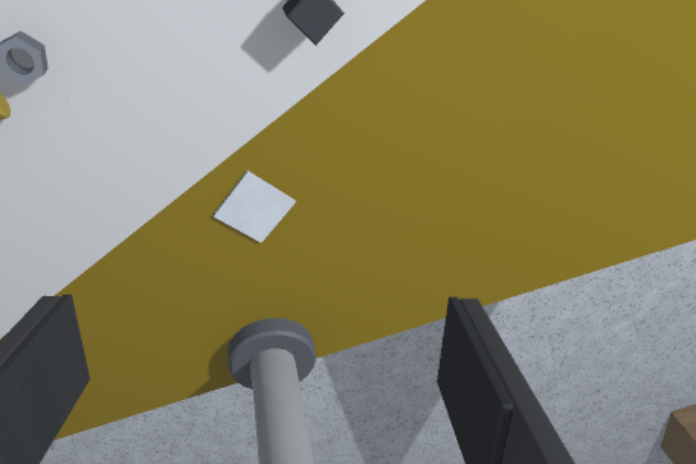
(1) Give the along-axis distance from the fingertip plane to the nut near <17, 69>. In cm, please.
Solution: Roughly 27.2 centimetres
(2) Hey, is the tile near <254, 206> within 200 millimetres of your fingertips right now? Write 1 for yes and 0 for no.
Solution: 0
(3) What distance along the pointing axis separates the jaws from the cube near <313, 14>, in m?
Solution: Roughly 0.278 metres
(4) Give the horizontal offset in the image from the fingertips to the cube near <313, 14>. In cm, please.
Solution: 1.3 centimetres to the right
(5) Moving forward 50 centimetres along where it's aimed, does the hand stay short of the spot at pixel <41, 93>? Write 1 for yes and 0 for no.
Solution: 0
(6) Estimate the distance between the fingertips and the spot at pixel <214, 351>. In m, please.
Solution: Roughly 0.445 metres
